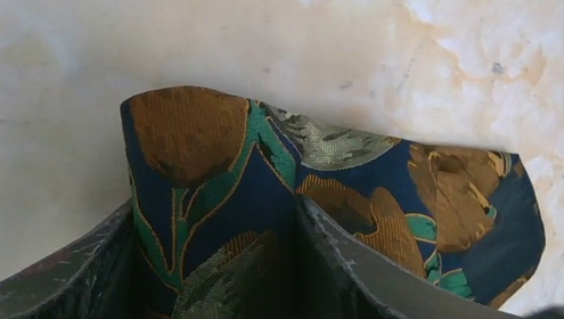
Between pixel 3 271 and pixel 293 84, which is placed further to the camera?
pixel 293 84

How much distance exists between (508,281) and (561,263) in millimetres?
53

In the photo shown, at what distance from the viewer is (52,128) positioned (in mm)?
137

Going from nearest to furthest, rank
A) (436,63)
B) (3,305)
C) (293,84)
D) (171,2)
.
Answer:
(3,305)
(171,2)
(293,84)
(436,63)

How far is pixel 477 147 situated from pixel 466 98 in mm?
24

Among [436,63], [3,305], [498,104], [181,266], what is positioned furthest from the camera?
[498,104]

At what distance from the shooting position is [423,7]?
0.204 metres

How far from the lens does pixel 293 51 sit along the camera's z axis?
0.575 ft

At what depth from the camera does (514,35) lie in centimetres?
23.5

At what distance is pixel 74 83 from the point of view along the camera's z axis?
0.454ft

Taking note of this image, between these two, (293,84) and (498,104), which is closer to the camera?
(293,84)

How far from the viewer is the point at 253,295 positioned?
12.7 cm

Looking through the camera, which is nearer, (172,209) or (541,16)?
(172,209)

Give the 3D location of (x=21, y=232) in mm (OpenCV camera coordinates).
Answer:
(-75, 21, 136)

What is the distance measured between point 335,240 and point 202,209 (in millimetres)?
35

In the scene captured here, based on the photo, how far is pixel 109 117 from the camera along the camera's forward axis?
145mm

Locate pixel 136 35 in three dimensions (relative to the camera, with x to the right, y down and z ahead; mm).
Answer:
(-45, -38, 146)

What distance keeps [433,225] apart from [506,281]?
83mm

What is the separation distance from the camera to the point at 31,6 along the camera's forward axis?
0.130 meters

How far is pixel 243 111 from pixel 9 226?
0.244ft

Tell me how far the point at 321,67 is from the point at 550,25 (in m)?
0.136

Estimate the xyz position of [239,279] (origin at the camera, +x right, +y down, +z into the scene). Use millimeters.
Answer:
(-11, 30, 125)

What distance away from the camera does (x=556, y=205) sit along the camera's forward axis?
0.267 m
